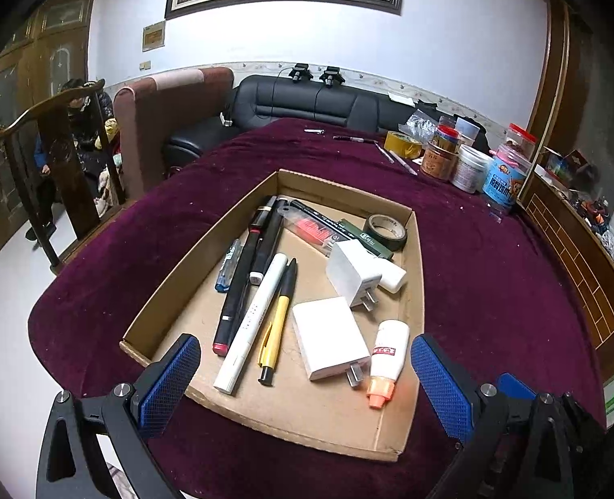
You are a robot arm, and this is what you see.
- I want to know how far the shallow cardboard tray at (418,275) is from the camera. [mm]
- approx. 221 millimeters
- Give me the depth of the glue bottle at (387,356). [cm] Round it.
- approx. 16 centimeters
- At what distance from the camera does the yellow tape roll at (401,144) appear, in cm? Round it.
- approx. 58 centimeters
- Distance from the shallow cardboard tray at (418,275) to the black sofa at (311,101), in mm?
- approx. 1449 millimeters
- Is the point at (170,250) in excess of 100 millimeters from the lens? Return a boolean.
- true
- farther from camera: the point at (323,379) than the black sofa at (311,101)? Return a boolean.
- false
